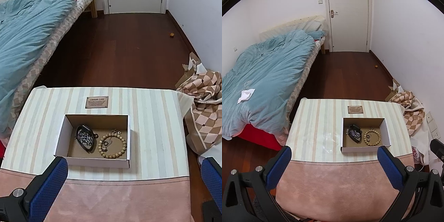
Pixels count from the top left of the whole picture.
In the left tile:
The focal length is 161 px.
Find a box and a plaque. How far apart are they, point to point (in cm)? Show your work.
Box: pixel (60, 135), depth ≈ 37.5 cm
Plaque: pixel (96, 102), depth ≈ 52.0 cm
Offset across the image ≈ 11.2 cm
Depth offset = 52.0 - 37.5 = 14.5 cm
Straight-line distance = sqrt(offset across the image^2 + depth offset^2) = sqrt(11.2^2 + 14.5^2) = 18.3 cm
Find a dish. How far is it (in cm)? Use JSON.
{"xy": [85, 138], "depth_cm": 42.5}
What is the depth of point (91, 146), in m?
0.41
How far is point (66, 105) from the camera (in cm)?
51.3
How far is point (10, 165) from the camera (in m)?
0.37
